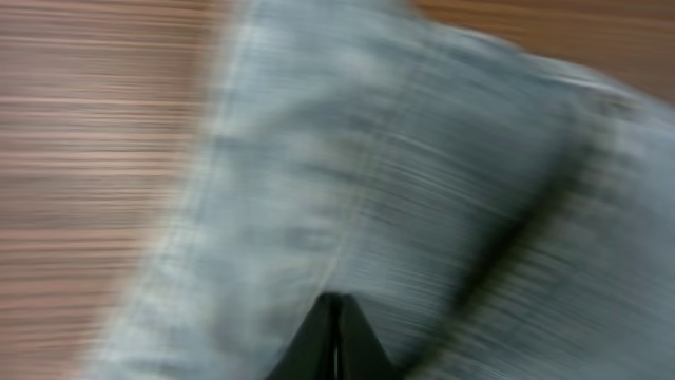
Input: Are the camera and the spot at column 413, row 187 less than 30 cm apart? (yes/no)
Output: Yes
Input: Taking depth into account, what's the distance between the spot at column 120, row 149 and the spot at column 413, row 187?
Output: About 8.6 cm apart.
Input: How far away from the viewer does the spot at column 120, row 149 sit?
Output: Around 9.4 cm.
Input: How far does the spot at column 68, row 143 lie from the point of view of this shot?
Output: Roughly 9.2 cm.
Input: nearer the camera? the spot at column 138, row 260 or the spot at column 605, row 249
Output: I'd say the spot at column 138, row 260.
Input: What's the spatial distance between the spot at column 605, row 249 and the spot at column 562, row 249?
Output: My estimate is 1.7 cm.
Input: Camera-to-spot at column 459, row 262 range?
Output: Looks like 11.1 cm.
